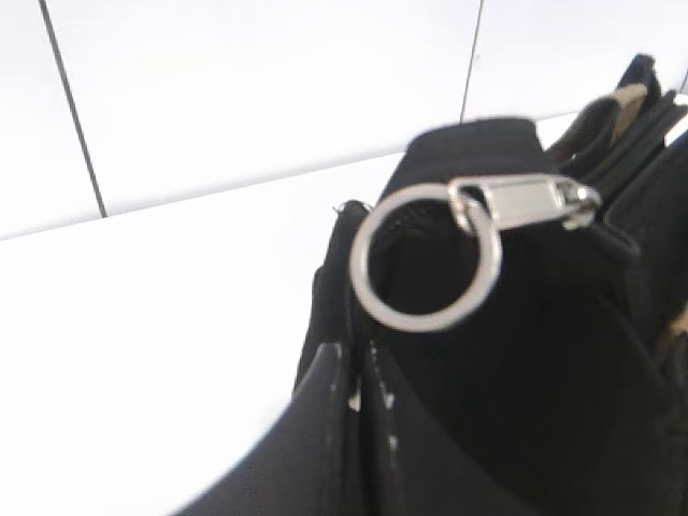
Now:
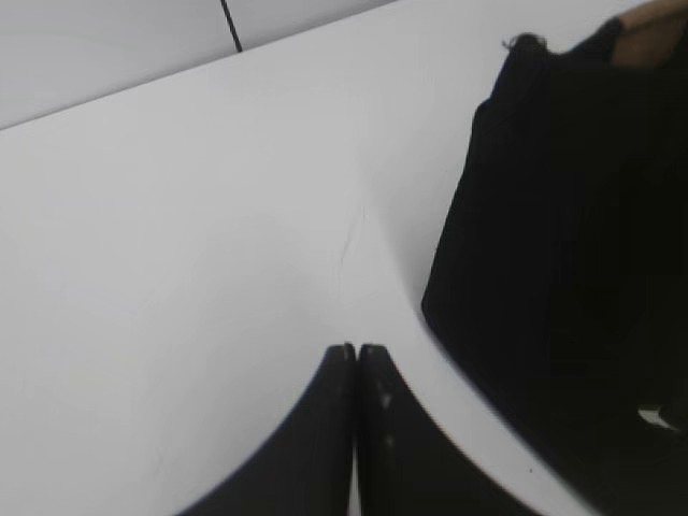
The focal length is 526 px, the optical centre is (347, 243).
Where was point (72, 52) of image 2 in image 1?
out of view
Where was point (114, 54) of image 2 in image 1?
out of view
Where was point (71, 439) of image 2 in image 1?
out of view
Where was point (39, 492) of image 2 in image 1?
out of view
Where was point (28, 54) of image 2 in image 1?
out of view
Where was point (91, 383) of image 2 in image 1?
out of view
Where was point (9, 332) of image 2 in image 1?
out of view
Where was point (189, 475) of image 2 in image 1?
out of view
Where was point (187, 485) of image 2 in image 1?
out of view
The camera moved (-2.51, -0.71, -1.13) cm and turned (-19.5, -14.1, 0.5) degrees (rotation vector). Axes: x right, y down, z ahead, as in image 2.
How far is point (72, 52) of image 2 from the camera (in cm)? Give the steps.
Same point in image 1: out of view, so can't triangulate
Depth by eye ≈ 44.0 cm
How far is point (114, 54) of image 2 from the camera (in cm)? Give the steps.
Same point in image 1: out of view, so can't triangulate
Depth by eye ≈ 45.2 cm
